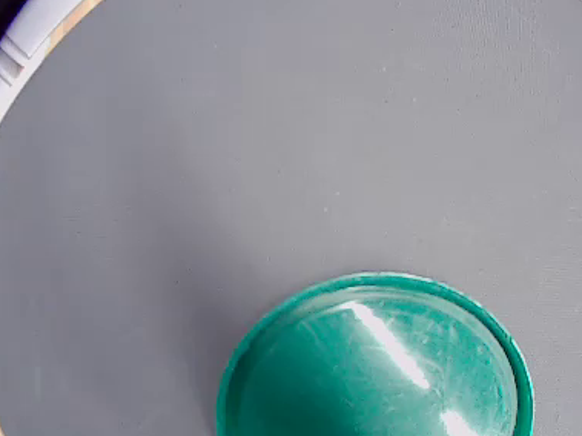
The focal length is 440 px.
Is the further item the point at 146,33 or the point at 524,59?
the point at 146,33

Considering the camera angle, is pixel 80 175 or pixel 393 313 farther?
pixel 80 175

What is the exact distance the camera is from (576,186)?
10.7 cm

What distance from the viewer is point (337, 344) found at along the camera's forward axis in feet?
0.344

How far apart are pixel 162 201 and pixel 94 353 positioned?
56mm

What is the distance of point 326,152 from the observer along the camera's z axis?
11.8 cm

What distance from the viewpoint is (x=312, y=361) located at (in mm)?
105

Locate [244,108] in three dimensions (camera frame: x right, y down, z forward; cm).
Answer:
(-1.5, -3.3, 12.5)

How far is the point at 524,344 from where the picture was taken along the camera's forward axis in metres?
0.101

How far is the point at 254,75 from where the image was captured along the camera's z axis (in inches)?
5.00

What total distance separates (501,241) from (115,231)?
115 mm

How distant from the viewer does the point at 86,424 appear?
0.113m

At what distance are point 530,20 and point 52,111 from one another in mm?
199

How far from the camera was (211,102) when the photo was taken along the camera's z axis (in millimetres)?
127

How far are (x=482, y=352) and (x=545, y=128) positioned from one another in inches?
2.81

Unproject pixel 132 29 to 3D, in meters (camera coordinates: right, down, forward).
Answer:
(-0.074, -0.082, 0.142)

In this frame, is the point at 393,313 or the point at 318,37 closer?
the point at 393,313

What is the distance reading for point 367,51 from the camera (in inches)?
4.88

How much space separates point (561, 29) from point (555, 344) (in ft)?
0.385

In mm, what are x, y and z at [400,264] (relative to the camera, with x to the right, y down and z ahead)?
(28, 12, 110)

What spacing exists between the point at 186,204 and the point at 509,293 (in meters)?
0.093
